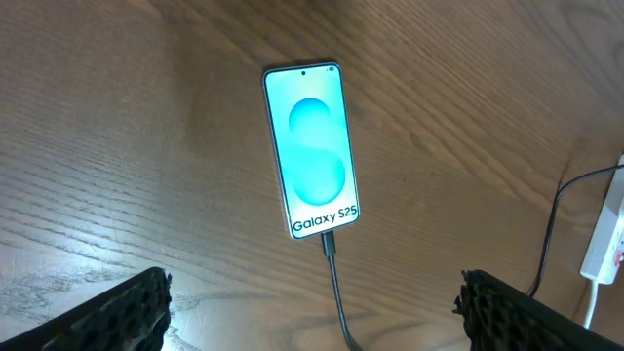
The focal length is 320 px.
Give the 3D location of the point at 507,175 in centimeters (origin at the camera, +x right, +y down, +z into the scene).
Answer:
(24.2, 0.0, 39.4)

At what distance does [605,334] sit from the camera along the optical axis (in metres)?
0.562

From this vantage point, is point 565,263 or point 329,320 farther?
point 565,263

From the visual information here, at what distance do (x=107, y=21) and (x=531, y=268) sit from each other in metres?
0.553

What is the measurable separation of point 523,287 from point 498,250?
8.7 cm

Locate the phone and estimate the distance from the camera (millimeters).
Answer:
(312, 151), 274 millimeters

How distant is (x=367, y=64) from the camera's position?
11.55 inches

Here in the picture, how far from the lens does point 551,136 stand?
41.9 cm

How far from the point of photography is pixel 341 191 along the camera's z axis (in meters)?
0.290

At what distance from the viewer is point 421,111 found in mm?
326

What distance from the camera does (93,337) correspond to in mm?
68

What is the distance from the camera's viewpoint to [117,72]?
0.709 ft

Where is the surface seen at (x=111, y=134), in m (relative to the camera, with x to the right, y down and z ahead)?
(-0.142, -0.030, 0.220)

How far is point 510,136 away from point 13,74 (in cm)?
46.9

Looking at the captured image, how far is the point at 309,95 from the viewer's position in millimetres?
265

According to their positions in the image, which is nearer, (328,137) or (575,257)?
(328,137)

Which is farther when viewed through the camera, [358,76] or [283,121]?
[358,76]

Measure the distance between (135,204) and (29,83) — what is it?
9.8cm
